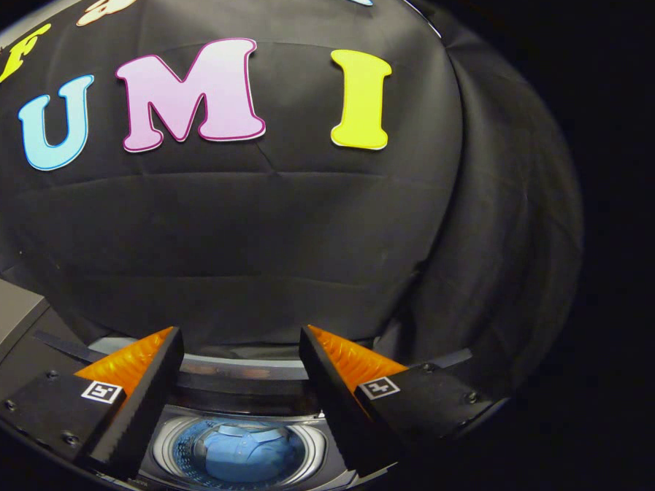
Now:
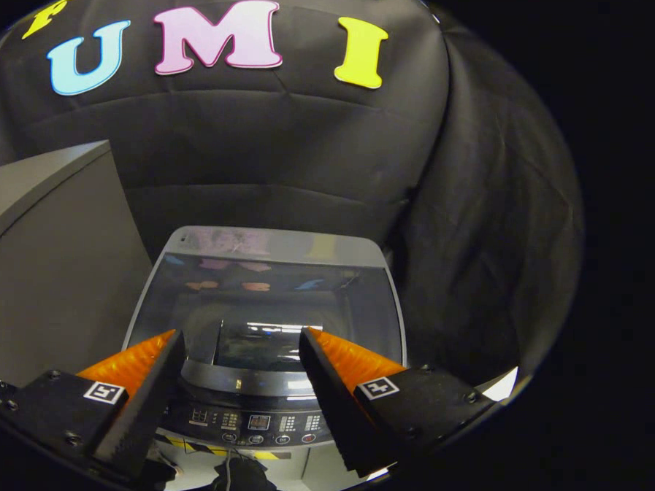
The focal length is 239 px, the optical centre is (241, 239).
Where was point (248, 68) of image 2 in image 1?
[226, 142]
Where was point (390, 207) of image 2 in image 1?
[398, 283]
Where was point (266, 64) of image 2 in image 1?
[247, 135]
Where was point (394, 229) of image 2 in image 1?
[402, 303]
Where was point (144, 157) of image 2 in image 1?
[126, 247]
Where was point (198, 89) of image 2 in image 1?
[172, 172]
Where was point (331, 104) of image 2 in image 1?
[329, 179]
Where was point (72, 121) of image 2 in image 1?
[50, 200]
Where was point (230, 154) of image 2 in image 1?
[216, 246]
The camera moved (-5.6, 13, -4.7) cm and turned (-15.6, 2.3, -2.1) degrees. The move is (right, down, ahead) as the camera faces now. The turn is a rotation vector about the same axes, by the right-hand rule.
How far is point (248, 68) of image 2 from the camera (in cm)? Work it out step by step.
In image 1: (226, 142)
Lens distortion: too large to triangulate
Depth: about 45.5 cm
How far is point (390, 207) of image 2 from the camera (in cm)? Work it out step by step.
In image 1: (398, 283)
Lens distortion: too large to triangulate
Depth: about 73.4 cm
